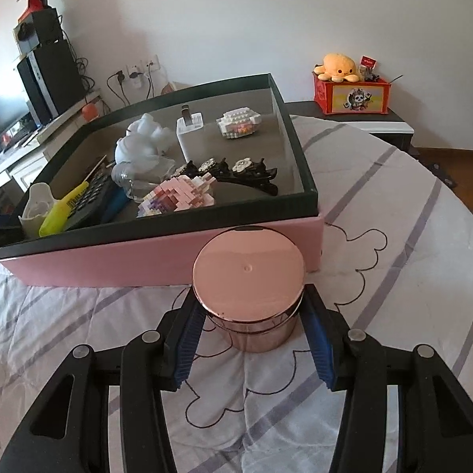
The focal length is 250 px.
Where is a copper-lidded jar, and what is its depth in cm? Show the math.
Position in the image: (248, 275)
Opposite edges: (193, 274), (300, 300)
Size in the image = sqrt((300 - 193)^2 + (300 - 274)^2) = 110 px
Actual size: about 4.4 cm
Distance = focal length * actual size / size in the image = 250 * 4.4 / 110 = 10.0 cm
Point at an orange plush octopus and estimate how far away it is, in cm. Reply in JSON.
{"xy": [336, 68], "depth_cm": 81.5}
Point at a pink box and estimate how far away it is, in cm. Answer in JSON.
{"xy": [160, 260], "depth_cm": 13.0}
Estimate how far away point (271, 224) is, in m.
0.111
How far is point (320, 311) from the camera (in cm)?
8.9
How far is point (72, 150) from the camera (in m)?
0.255
